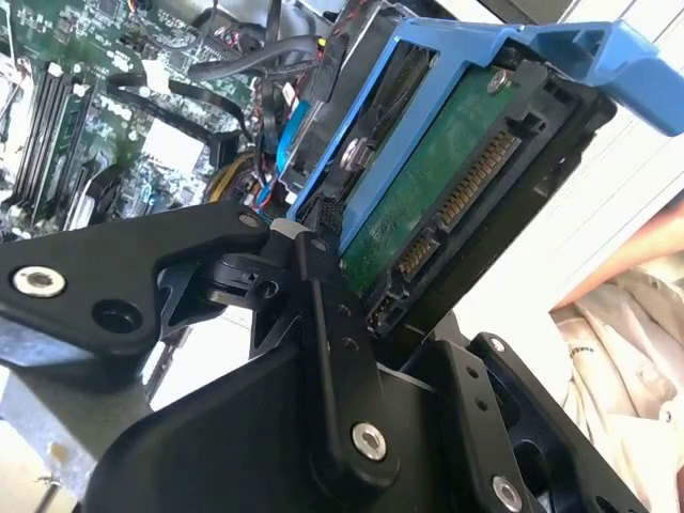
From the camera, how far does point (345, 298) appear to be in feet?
0.312

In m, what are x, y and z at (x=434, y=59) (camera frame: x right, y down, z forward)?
(0.029, -0.061, 0.130)

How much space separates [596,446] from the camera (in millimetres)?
555

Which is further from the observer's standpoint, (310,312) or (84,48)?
(84,48)

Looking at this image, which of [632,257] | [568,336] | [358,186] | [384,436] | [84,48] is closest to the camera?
[384,436]

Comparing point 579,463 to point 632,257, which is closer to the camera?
point 579,463

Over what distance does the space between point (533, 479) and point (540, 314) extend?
459 mm

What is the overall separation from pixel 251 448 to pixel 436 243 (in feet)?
0.199

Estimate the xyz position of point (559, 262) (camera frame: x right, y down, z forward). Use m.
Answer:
(0.244, 0.007, 0.471)

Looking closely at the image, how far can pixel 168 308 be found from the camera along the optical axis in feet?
0.306

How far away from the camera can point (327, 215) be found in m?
0.143

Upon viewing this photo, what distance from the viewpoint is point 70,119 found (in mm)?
344

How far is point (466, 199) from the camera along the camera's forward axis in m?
0.095

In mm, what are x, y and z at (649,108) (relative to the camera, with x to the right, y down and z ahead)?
(54, -26, 73)

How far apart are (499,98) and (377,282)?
5.2 centimetres

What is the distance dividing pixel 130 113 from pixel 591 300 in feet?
2.122

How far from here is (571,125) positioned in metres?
0.080

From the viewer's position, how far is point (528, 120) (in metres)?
0.085

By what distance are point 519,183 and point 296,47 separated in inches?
4.70

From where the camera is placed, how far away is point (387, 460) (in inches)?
2.48

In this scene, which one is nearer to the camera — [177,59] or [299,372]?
[299,372]

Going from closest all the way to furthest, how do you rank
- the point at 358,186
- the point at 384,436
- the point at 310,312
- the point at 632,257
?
the point at 384,436
the point at 310,312
the point at 358,186
the point at 632,257
